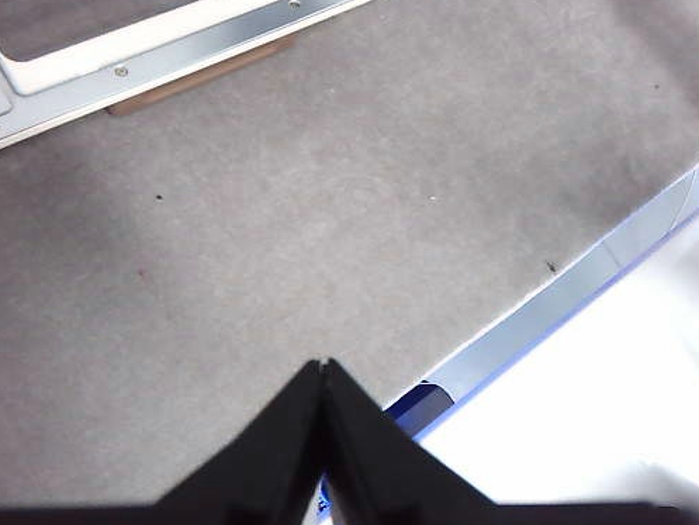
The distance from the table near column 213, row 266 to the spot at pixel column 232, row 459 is 304 millimeters.
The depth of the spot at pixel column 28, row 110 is 333 millimeters.
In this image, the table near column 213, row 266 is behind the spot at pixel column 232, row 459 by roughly 296 millimeters.
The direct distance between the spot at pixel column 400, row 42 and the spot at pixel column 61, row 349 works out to 319 millimeters.
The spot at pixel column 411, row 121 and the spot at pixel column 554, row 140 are 119 millimeters apart.
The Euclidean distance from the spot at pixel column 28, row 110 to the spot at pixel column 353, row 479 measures 318 millimeters.
